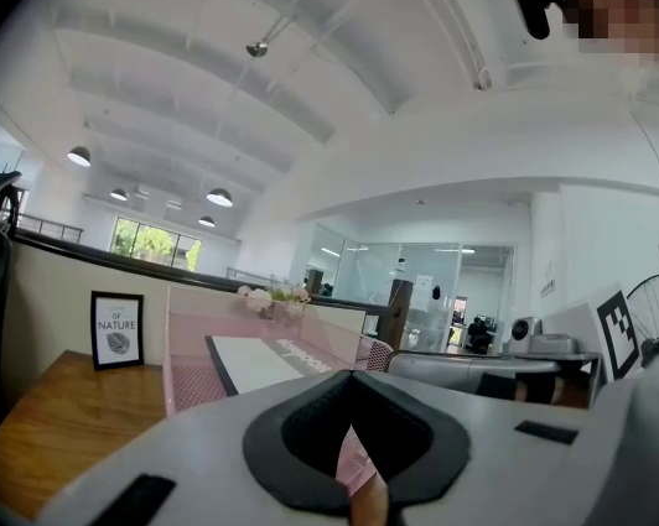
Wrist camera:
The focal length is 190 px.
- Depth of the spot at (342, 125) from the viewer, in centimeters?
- 274.7 cm
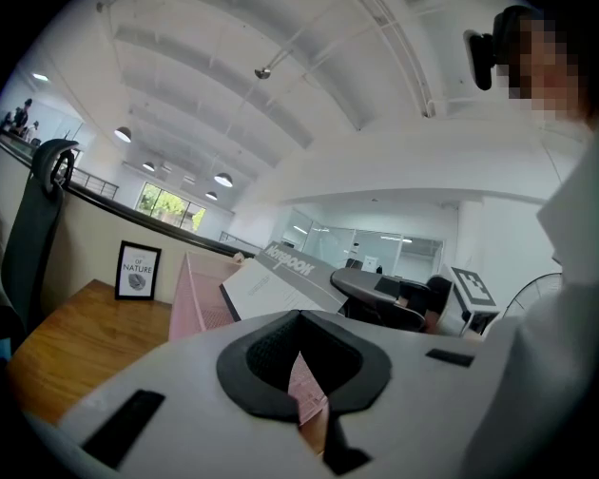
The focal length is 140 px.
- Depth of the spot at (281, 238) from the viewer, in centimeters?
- 357.3 cm
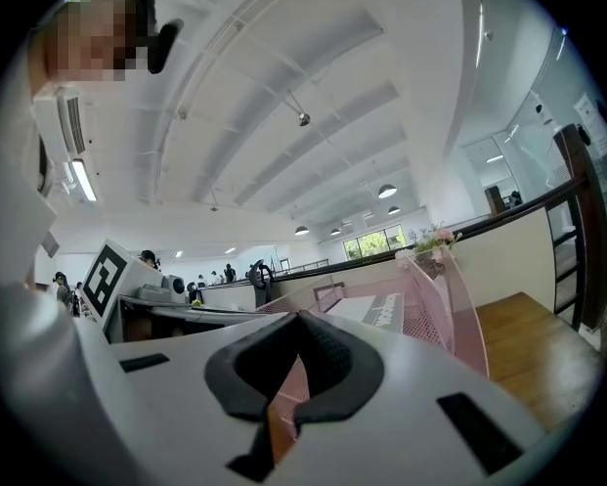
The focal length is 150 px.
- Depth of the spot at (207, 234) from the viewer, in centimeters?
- 423.1 cm
